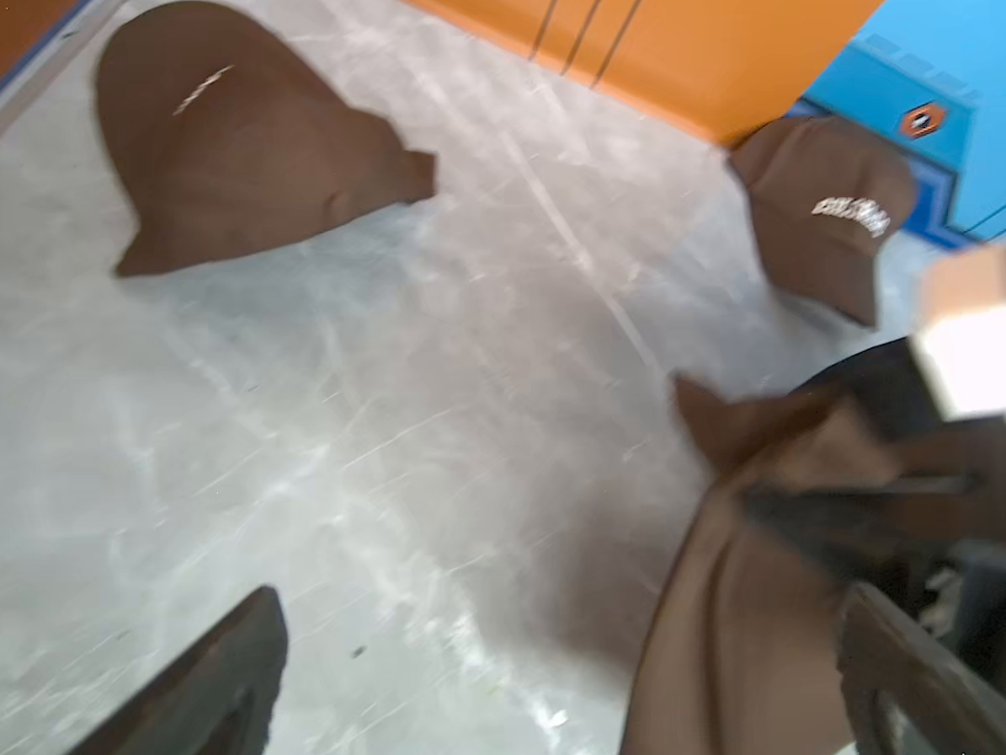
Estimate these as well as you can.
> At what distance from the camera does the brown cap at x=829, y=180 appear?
576 millimetres
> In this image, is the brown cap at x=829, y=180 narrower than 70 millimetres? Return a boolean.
False
